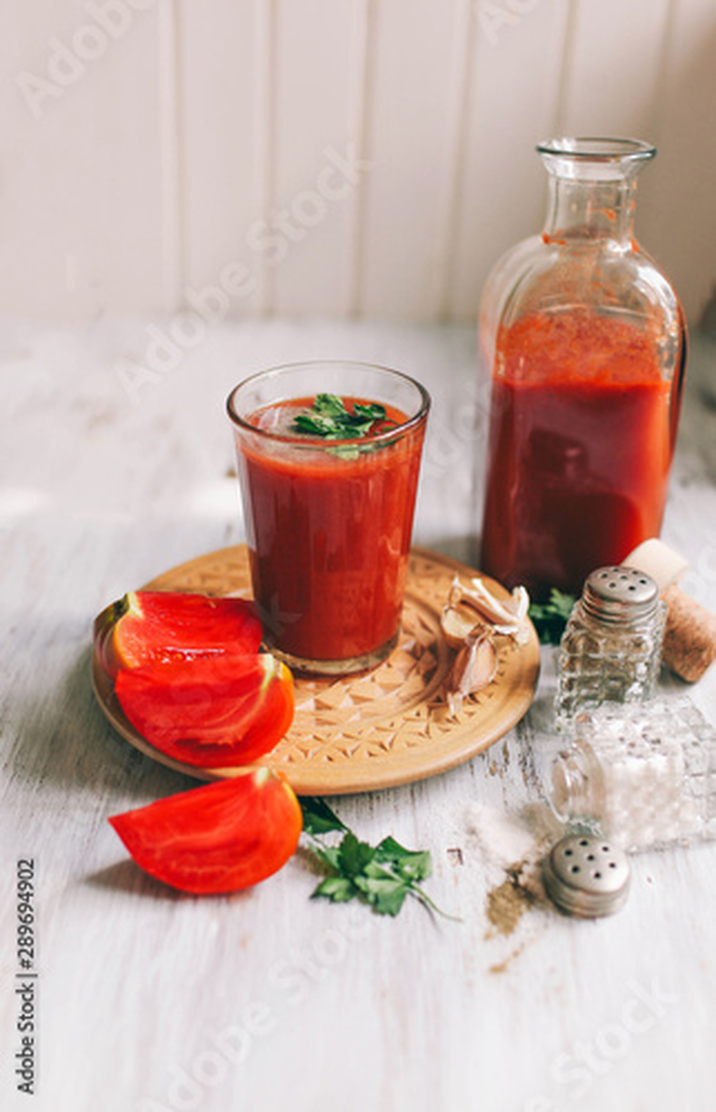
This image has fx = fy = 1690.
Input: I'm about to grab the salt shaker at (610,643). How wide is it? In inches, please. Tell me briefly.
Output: The width of the salt shaker at (610,643) is 1.6 inches.
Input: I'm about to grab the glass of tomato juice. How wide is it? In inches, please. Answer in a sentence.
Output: The width of the glass of tomato juice is 2.7 inches.
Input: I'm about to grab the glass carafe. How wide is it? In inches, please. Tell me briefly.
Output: The width of the glass carafe is 3.3 inches.
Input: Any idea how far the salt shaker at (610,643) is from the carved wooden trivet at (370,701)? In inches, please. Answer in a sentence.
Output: The carved wooden trivet at (370,701) lies at a distance from the salt shaker at (610,643) of about 3.9 inches.
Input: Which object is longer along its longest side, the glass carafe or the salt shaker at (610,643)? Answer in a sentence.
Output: Of the glass carafe and the salt shaker at (610,643), the bigger one in real life is the glass carafe.
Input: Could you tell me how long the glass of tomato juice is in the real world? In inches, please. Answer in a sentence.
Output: Tip to tip, the glass of tomato juice measures about 4.9 inches.
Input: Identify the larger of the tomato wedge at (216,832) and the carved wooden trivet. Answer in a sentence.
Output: The larger object between the tomato wedge at (216,832) and the carved wooden trivet turns out to be the carved wooden trivet.
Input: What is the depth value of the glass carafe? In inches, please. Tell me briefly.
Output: The glass carafe is at a depth of 28.2 inches.
